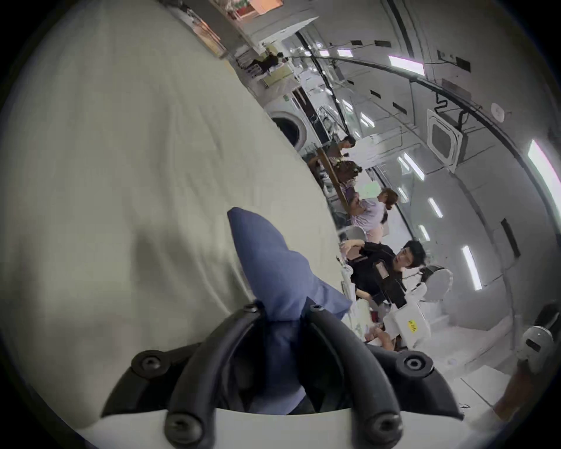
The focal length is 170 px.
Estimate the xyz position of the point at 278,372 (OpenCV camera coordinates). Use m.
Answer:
(-0.001, 0.075, 0.063)

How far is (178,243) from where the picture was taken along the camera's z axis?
145mm

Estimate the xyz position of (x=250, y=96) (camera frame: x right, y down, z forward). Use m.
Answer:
(-0.145, -0.608, 0.630)

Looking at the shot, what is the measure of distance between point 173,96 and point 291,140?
1.29 meters

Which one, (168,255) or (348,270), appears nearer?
(168,255)

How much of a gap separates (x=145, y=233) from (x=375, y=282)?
1.46 metres

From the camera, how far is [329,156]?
6.233 feet

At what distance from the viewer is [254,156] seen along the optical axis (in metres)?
0.39

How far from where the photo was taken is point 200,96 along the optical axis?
0.833 feet

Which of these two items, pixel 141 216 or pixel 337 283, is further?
pixel 337 283

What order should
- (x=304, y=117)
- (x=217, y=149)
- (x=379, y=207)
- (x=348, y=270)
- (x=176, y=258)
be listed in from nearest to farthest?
(x=176, y=258) → (x=217, y=149) → (x=348, y=270) → (x=304, y=117) → (x=379, y=207)

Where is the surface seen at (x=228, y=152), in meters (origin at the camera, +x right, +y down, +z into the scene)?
(-0.099, -0.137, 0.285)

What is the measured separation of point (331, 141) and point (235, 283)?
193.6cm

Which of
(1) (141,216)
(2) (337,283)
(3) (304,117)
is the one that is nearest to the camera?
(1) (141,216)

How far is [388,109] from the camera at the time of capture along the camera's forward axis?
18.307 ft

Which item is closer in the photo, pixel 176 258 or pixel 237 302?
pixel 176 258

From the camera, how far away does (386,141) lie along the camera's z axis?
212.44 inches

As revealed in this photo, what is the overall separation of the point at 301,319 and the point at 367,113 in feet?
29.62

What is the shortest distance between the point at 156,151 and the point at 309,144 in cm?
143.1

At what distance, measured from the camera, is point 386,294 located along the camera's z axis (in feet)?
1.00

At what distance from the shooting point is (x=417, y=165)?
389.4 cm

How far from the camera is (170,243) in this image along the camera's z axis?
136mm

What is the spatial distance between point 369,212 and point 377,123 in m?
6.91
